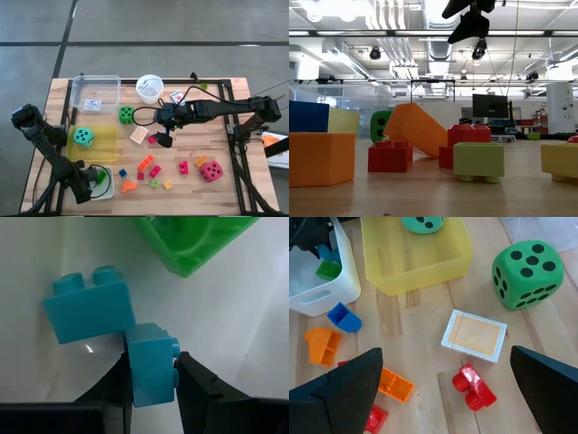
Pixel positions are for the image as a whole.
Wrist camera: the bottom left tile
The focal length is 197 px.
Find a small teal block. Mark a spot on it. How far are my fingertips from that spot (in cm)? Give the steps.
Where the fingertips would meet: pixel (151, 361), depth ≈ 11.0 cm
Small teal block: pixel (149, 364), depth ≈ 8.4 cm
Forward = object depth - fingertip depth = 8.4 - 11.0 = -2.6 cm
Right of the fingertips ≈ -0.3 cm
Down from the fingertips ≈ -0.3 cm
Straight-line distance = √(forward² + right² + down²) = √((-2.6)² + (-0.3)² + (-0.3)²) = 2.6 cm
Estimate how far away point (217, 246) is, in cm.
6.8
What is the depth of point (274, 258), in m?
0.111
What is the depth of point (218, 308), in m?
0.117
